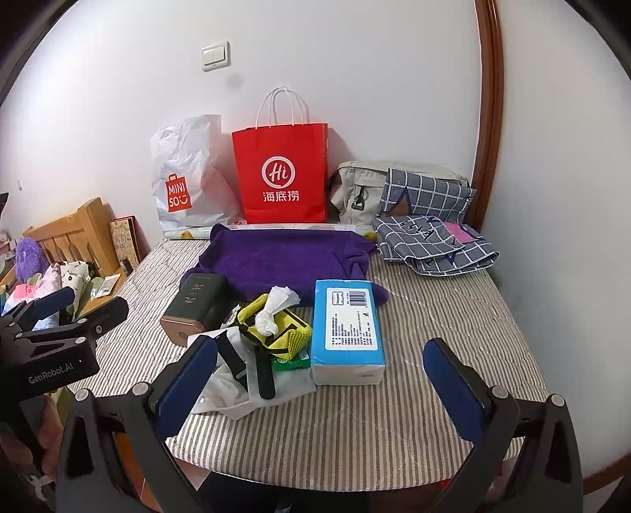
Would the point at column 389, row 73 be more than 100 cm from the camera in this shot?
No
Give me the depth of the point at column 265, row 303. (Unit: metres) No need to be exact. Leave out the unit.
0.35
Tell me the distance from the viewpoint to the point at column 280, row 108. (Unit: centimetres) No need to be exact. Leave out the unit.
56
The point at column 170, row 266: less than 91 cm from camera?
Yes
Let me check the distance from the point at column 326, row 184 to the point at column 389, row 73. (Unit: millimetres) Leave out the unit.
379
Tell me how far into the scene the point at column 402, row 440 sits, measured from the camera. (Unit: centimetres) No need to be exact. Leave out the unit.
23
